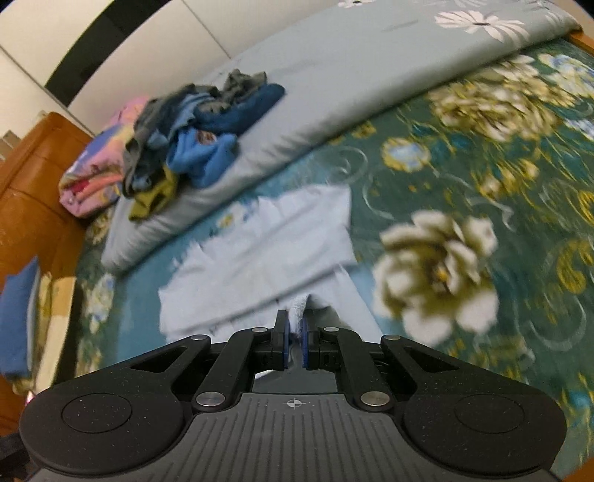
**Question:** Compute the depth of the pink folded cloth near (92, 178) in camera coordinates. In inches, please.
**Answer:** around 37.3 inches

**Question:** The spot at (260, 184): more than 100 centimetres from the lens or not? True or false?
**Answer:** false

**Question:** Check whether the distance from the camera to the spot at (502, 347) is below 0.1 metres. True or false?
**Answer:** false

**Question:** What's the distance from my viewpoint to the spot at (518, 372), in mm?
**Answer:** around 181 millimetres

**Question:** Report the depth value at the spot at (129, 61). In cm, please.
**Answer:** around 118.6 centimetres

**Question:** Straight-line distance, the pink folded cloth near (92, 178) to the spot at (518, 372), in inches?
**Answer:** around 55.2 inches

